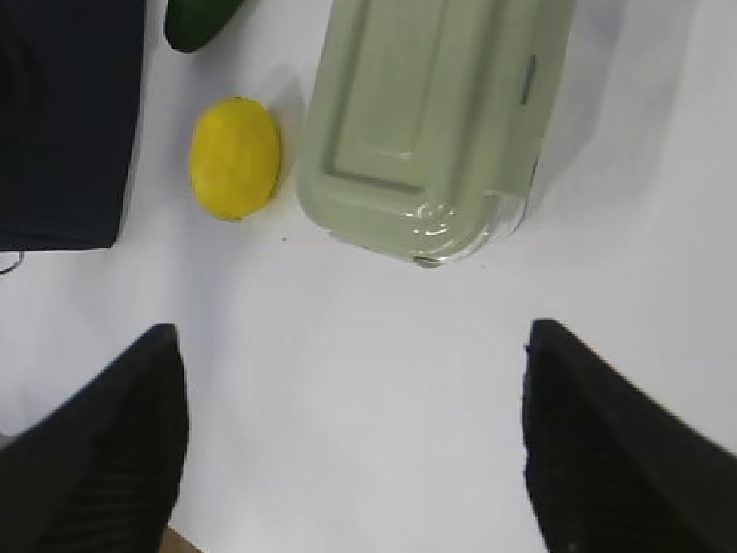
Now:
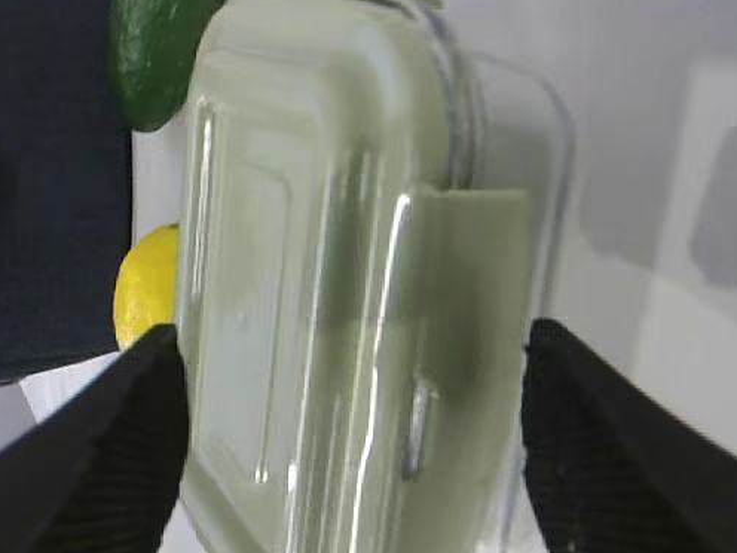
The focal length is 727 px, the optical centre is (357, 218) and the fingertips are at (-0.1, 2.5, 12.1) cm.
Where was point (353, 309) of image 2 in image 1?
[500, 22]
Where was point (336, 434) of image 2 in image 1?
[485, 84]
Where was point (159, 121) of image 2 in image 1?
[199, 43]
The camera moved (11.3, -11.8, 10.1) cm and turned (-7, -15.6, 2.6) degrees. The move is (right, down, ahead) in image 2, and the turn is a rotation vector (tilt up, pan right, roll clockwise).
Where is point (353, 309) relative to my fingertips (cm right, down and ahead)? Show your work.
Match in image 1: (500, 22)
Lens distortion: small
Without the rotation = (500, 22) rotated by (7, 15.6, -2.6) degrees = (722, -115)
Disparity in y = -115 - 309 = -424 px
Pixels from centre = -115 - 218 = -333 px
Depth = (focal length * move down - pixels from centre * move ahead) / disparity = (727 * (-11.8) - (-333) * 10.1) / (-424) = (-8578.6 - (-3363.3)) / (-424) = -5215.3 / (-424) = 12.3 cm
Right of the camera = (x - centre x) * depth / focal length = (353 - 357) * 12.3 / 727 = -0.1 cm
Down from the camera = (y - centre y) * depth / focal length = (309 - 218) * 12.3 / 727 = 1.5 cm
From the fingertips = (right, down, depth) - fingertips = (-0.1, 1.5, 12.3) - (-0.1, 2.5, 12.1) = (0.0, -1.0, 0.2) cm
Would closing now pinch that exact spot? maybe
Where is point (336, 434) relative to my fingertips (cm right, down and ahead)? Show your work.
Match in image 1: (485, 84)
Lens distortion: small
Without the rotation = (485, 84) rotated by (7, 15.6, -2.6) degrees = (704, -39)
Disparity in y = -39 - 434 = -473 px
Pixels from centre = -39 - 218 = -257 px
Depth = (focal length * move down - pixels from centre * move ahead) / disparity = (727 * (-11.8) - (-257) * 10.1) / (-473) = (-8578.6 - (-2595.7)) / (-473) = -5982.9 / (-473) = 12.6 cm
Right of the camera = (x - centre x) * depth / focal length = (336 - 357) * 12.6 / 727 = -0.4 cm
Down from the camera = (y - centre y) * depth / focal length = (434 - 218) * 12.6 / 727 = 3.7 cm
From the fingertips = (right, down, depth) - fingertips = (-0.4, 3.7, 12.6) - (-0.1, 2.5, 12.1) = (-0.3, 1.2, 0.5) cm
Would closing now pinch that exact spot? maybe
